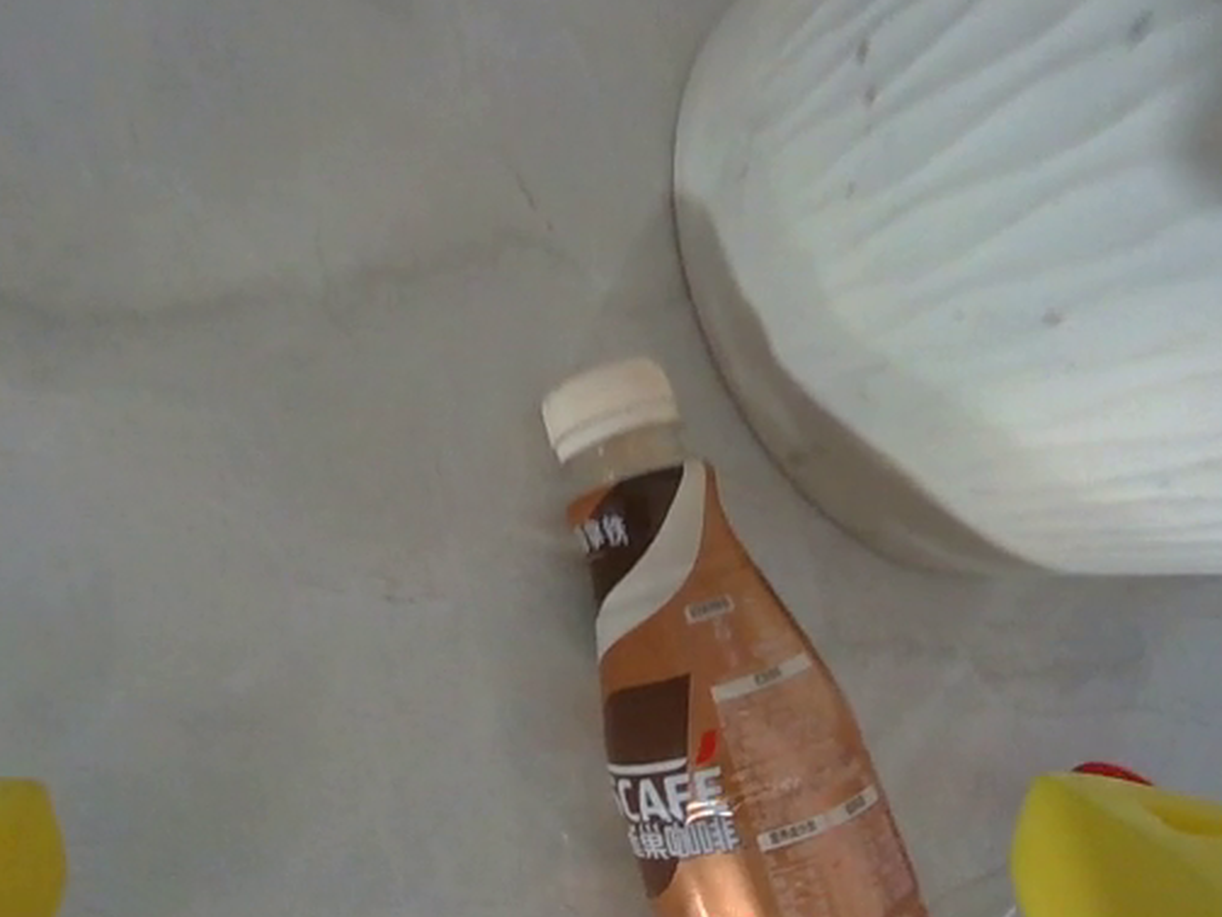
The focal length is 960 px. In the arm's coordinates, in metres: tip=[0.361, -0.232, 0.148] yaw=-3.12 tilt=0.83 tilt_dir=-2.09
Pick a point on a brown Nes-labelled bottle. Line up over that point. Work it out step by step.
Brown Nes-labelled bottle: at (779, 884)
Going straight down, the gripper lands at: (237, 756)
Gap right in the image ≈ 0.098 m
Gap up in the image ≈ -0.027 m
Image right, in the arm's axes = (cos(yaw), sin(yaw)) = (cos(-3.12), sin(-3.12)) = (-1.000, -0.022)
Image up, in the arm's axes = (-sin(yaw), cos(yaw)) = (0.022, -1.000)
Move = gap right · image right + gap up · image up = 0.098 · (-1.000, -0.022) + (-0.027) · (0.022, -1.000) = (-0.099, 0.025) m
Goal = tip + move = (0.361, -0.232) + (-0.099, 0.025) = (0.262, -0.207) m
Distance to move = √((-0.099)² + 0.025²) = 0.102 m
Lined up before the move (within 0.02 m)? 0.102 ≥ 0.02, so no
